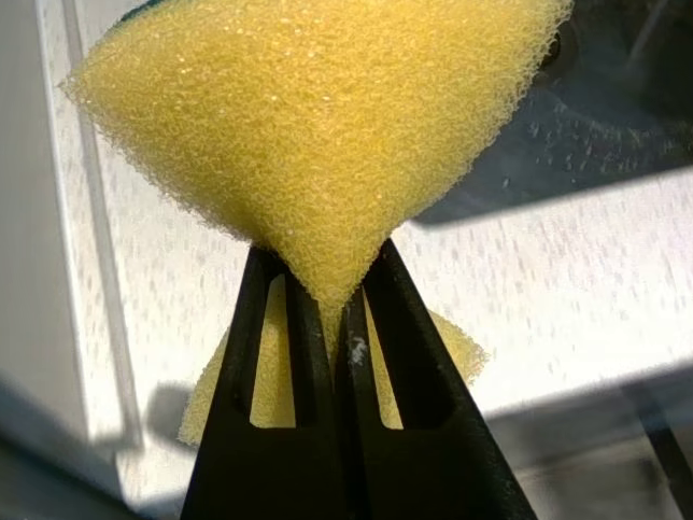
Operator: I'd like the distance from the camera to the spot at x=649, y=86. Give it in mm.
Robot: Maybe 712mm.
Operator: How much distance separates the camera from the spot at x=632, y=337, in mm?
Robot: Somewhere near 357mm.
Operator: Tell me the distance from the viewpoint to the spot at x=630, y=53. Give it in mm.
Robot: Maybe 729mm.
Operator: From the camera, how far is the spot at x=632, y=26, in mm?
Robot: It's about 743mm away.
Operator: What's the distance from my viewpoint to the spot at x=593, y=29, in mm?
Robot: Roughly 743mm.
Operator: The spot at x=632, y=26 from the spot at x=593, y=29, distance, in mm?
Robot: Roughly 38mm in a straight line.
